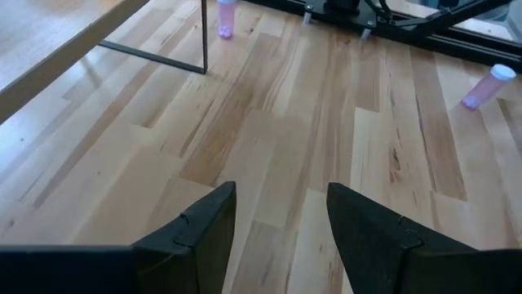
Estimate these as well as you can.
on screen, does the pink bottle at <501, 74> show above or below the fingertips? above
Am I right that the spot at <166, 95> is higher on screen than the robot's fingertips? yes
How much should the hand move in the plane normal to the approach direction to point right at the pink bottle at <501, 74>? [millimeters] right 298 millimeters; up 31 millimeters
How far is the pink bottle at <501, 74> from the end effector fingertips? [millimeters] around 395 millimeters
